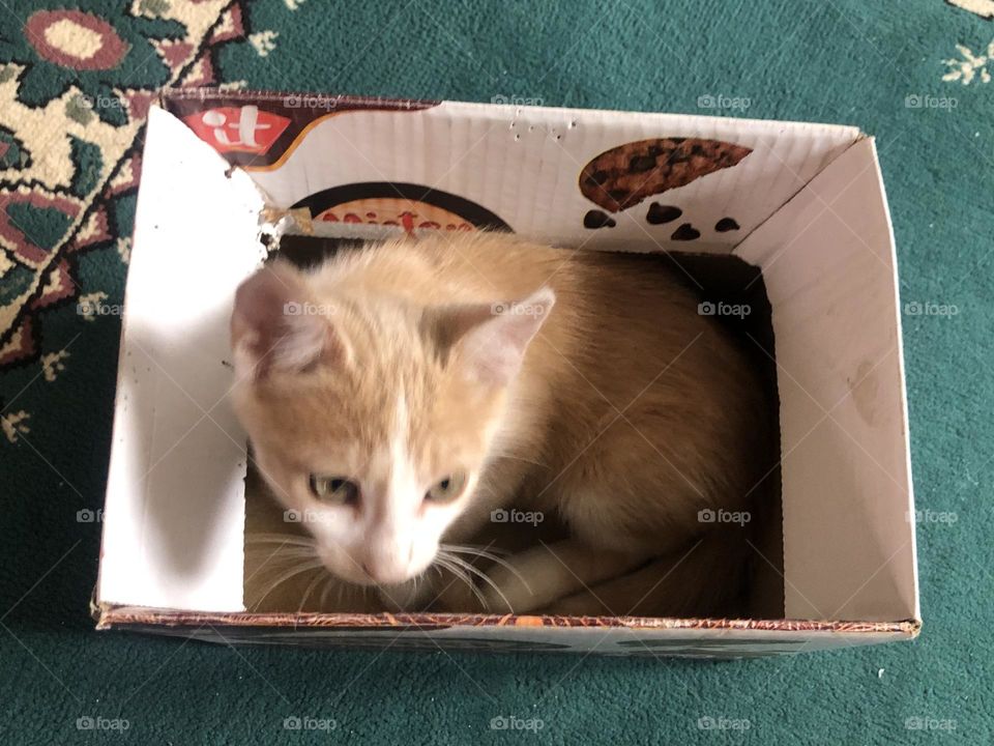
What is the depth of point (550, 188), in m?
0.444
